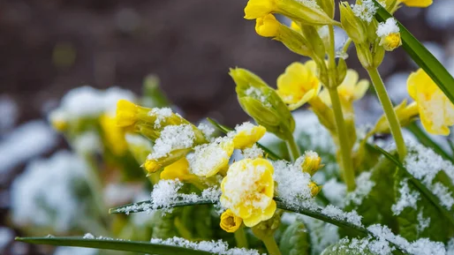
breadth of the flower bud near column 262, row 103: 1.1 cm.
the green blade of leaf near column 291, row 208 observed depth: 25.1 cm.
the flower stalk near column 389, row 111 aperture needed: 0.3 cm.
longest extent of the flower bud near column 262, row 103: 2.6 cm.
